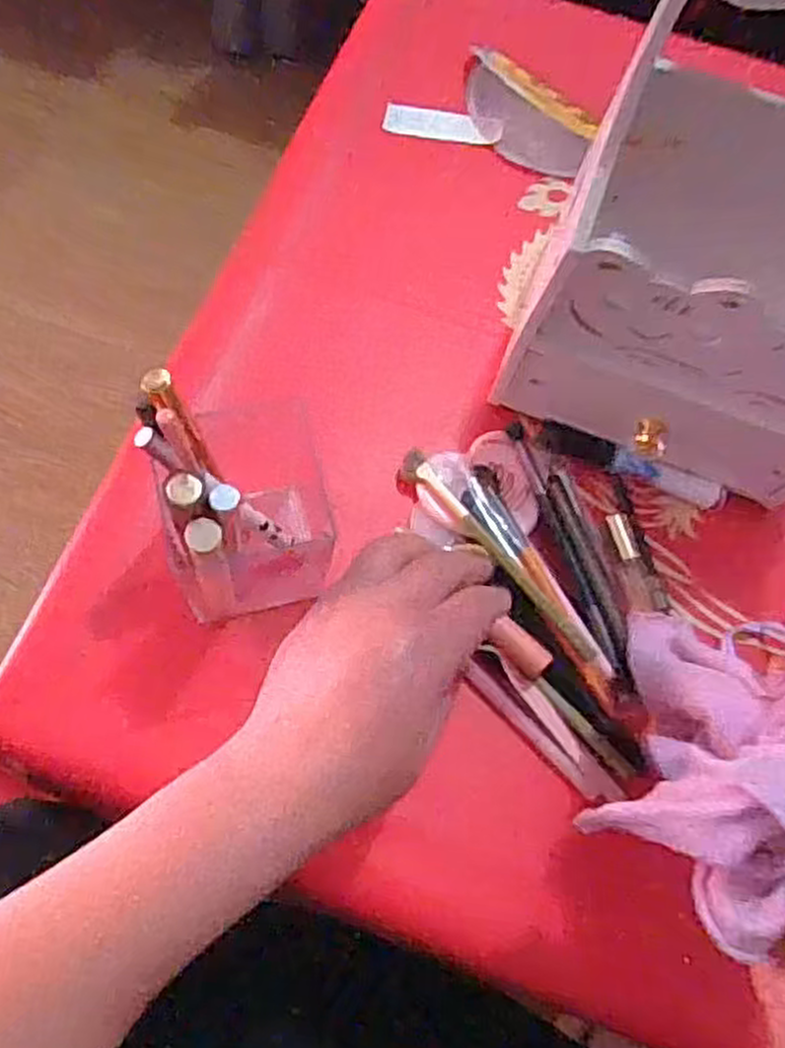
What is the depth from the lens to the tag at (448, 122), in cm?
55.0
